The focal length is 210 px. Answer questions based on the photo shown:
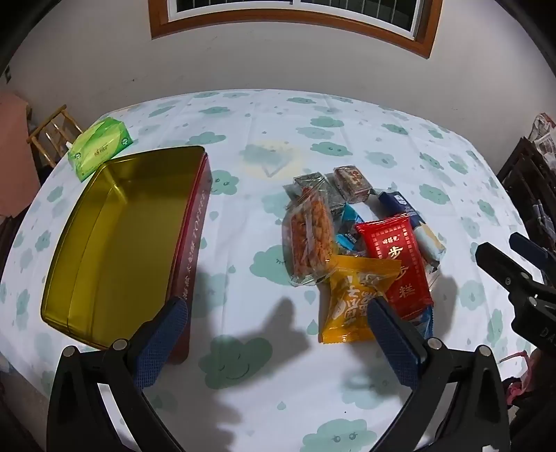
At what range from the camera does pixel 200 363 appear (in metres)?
0.153

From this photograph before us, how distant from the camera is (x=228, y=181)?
0.267m

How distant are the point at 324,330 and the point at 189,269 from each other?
13.0 centimetres

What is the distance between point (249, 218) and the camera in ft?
0.778

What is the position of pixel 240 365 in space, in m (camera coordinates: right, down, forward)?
(-0.031, 0.109, 0.155)

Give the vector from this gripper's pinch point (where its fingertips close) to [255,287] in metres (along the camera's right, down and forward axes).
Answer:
(-0.020, 0.013, 0.064)

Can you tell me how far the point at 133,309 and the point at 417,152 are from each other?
532 mm

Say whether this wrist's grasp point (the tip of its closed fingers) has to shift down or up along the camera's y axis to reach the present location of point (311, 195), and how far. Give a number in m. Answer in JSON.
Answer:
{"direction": "up", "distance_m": 0.076}

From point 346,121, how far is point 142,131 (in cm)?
42.9

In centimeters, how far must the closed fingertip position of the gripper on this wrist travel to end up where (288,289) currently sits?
6.8

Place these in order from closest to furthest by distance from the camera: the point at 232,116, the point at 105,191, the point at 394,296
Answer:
the point at 394,296 < the point at 105,191 < the point at 232,116

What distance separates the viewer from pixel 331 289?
0.181m

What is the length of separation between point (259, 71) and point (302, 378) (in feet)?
4.055

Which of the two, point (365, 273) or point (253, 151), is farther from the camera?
point (253, 151)

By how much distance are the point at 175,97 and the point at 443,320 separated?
0.722 meters

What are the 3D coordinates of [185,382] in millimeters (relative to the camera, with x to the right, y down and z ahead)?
(-80, 127, 142)

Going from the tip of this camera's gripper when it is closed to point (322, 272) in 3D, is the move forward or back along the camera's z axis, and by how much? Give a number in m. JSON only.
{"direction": "forward", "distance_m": 0.039}

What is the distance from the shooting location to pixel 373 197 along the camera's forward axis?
26.5 centimetres

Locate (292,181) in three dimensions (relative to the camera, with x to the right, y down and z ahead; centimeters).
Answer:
(1.9, -7.1, 27.1)

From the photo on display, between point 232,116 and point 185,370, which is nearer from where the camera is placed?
point 185,370

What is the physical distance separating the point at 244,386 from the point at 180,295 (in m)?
0.093

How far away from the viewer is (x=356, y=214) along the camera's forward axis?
20.8 cm

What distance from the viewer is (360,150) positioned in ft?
1.068

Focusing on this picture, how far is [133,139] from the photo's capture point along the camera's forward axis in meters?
0.333

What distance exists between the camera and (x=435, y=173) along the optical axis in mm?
317

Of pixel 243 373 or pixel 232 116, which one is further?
pixel 232 116

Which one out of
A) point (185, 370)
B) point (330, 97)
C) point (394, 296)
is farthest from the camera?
point (330, 97)
